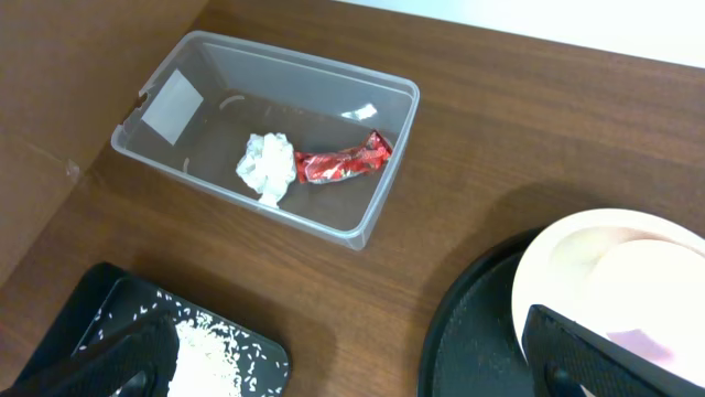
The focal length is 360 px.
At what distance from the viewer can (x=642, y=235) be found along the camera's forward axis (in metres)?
0.344

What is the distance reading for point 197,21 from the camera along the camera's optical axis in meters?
0.612

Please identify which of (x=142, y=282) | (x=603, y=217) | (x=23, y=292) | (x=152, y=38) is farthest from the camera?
(x=152, y=38)

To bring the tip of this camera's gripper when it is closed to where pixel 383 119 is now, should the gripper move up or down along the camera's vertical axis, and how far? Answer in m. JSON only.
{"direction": "up", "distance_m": 0.133}

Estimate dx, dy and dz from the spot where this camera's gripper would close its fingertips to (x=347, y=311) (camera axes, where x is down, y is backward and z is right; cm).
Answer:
(9.0, -29.9, -0.5)

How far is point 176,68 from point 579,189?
1.668 ft

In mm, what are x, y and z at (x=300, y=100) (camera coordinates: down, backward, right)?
(-135, -492, -73)

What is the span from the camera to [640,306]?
0.353 metres

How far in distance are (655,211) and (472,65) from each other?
285mm

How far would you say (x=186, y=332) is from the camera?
40.6 centimetres

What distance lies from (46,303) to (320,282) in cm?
35.0

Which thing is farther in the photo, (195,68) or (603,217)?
(195,68)

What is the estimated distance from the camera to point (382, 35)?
0.544m

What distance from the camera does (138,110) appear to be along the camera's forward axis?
41.8cm

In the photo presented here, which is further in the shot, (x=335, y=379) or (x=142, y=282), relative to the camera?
(x=142, y=282)

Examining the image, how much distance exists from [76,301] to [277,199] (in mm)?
250

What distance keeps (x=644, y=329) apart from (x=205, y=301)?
46.4 cm

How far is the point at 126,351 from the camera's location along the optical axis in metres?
0.074

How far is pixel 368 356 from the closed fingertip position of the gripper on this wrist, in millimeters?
308

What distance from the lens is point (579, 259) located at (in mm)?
375

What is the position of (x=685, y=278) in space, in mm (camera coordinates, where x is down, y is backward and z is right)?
(73, -330, 310)

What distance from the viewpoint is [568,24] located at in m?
0.467

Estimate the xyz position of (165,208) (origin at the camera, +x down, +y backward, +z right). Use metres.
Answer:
(0.013, -0.474, -0.250)

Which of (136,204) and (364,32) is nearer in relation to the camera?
(136,204)

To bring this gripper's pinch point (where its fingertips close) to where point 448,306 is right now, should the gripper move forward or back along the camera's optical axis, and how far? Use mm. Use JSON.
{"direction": "forward", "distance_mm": 278}

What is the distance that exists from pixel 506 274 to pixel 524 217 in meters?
0.073

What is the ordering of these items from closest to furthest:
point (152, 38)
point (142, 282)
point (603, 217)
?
1. point (603, 217)
2. point (142, 282)
3. point (152, 38)
